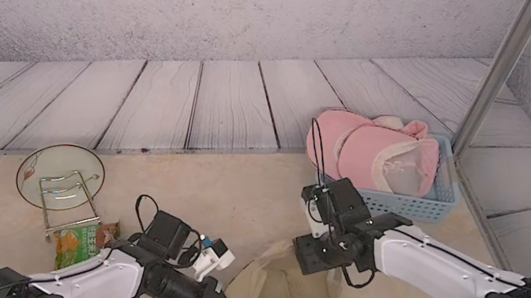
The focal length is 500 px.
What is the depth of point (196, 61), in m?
1.08
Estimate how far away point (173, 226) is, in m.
0.77
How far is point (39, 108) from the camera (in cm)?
117.6
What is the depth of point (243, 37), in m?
1.04
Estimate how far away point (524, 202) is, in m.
1.03
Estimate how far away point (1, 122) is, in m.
1.20
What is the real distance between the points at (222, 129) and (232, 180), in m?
0.13
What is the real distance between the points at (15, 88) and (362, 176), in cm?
80.0
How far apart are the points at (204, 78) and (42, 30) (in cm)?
35.4
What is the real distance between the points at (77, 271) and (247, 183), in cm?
65.4
